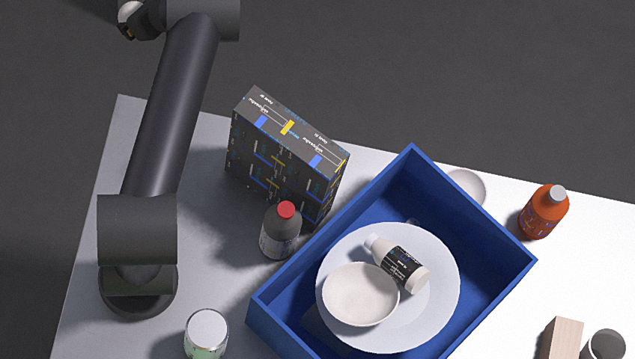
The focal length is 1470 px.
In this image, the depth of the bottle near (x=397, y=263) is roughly 2.49 metres.
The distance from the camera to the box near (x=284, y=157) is 2.45 metres.
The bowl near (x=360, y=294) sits 2.54 metres from the camera.
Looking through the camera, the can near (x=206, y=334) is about 2.47 metres away.
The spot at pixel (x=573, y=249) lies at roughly 2.72 metres from the camera.
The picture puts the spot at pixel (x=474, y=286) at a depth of 2.67 metres.
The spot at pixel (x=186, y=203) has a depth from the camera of 2.67 metres.
